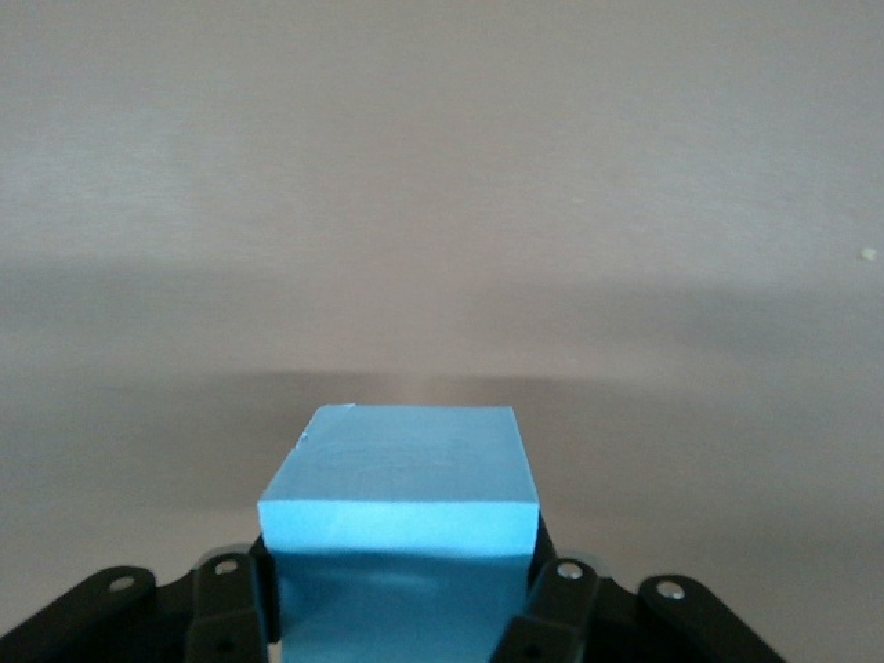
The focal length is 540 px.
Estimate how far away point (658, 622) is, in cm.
10.0
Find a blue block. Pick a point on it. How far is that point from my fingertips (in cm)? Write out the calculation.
Where the fingertips would meet: pixel (412, 539), depth: about 16.4 cm
Blue block: pixel (401, 511), depth: about 11.3 cm
Ahead = object depth - fingertip depth = 11.3 - 16.4 = -5.1 cm
Right of the fingertips: about 0.1 cm
Down from the fingertips: about -2.5 cm
Straight-line distance = sqrt(ahead^2 + right^2 + down^2) = sqrt((-5.1)^2 + 0.1^2 + (-2.5)^2) = 5.7 cm
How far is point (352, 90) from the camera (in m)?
0.238
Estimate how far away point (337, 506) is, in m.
0.113
